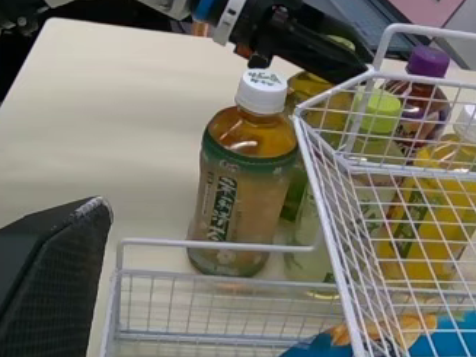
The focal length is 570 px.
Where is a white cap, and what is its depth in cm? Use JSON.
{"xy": [262, 89], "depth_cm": 32.3}
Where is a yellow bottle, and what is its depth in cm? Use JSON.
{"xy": [437, 213], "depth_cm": 36.1}
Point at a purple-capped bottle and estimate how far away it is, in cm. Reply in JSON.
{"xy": [427, 64], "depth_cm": 38.6}
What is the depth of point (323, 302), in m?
0.40
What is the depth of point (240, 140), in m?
0.34
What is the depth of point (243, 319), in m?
0.37
